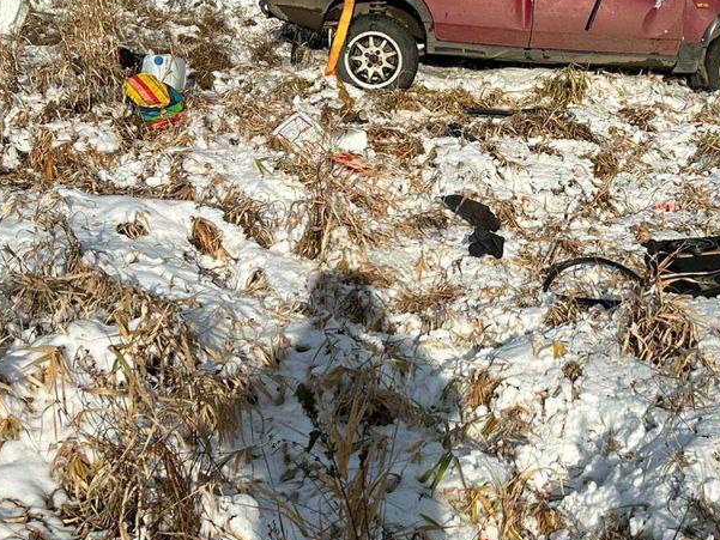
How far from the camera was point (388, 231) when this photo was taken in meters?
5.27

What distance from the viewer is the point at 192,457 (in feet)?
11.3

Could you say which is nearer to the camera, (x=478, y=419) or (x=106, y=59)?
(x=478, y=419)

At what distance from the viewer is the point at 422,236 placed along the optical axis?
5.27 metres

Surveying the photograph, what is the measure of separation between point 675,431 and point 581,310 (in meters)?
1.04

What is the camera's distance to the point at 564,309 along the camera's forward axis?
435 centimetres

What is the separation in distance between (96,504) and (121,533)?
24cm

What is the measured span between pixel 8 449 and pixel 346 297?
1729mm

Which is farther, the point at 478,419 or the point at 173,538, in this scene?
the point at 478,419

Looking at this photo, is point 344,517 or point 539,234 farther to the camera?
point 539,234

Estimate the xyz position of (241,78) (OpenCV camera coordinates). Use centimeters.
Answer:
(-102, -170, 768)

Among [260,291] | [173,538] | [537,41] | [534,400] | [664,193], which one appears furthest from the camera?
[537,41]

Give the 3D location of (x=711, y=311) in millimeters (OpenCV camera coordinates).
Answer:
(1808, 229, 4222)

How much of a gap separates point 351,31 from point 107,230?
9.72 feet

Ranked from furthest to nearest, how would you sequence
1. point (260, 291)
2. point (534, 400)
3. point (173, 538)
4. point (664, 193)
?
point (664, 193), point (260, 291), point (534, 400), point (173, 538)

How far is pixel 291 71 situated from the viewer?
25.5 feet

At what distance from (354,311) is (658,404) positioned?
1.70 meters

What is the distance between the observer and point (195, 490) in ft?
10.6

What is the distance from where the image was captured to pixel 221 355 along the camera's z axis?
411 centimetres

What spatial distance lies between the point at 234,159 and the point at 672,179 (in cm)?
314

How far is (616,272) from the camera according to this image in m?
4.64

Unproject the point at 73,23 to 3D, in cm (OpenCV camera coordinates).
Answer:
(-239, -212, 762)

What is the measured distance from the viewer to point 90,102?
6.89 meters
